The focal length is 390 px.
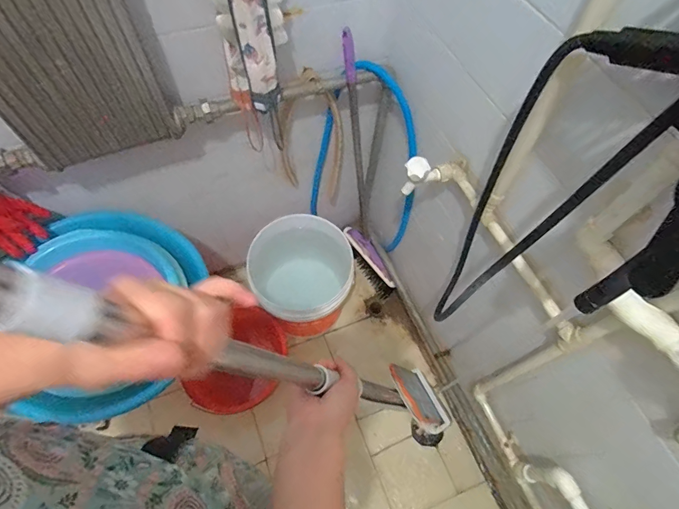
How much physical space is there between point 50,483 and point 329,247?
3.308 feet

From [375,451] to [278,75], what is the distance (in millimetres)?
1086

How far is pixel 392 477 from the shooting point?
1187mm

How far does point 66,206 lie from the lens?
919 millimetres

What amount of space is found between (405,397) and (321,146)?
2.243 feet

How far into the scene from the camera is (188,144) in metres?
0.911

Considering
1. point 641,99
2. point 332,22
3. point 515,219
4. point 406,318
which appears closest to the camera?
point 641,99

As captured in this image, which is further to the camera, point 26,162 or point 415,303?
point 415,303

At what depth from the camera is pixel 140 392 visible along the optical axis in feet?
2.550

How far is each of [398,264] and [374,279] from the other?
209 mm

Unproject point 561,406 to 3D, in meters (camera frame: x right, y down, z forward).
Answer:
(0.434, 0.296, 0.760)

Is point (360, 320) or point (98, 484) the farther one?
point (360, 320)

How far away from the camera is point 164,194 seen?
102.0 cm

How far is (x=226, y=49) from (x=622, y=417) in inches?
35.35

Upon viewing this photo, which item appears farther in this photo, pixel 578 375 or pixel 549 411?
pixel 549 411

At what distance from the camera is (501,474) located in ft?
3.675

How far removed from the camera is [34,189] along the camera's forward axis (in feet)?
2.756

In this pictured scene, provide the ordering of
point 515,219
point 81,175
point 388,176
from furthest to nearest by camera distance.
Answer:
point 388,176, point 81,175, point 515,219

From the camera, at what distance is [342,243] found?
4.035ft

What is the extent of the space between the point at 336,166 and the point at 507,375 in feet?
2.252

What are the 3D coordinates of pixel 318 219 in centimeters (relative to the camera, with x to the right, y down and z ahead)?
(-6.3, -10.4, 116.6)

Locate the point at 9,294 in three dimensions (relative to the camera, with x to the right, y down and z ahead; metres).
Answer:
(-0.137, 0.017, 0.162)

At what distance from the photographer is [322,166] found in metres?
1.132
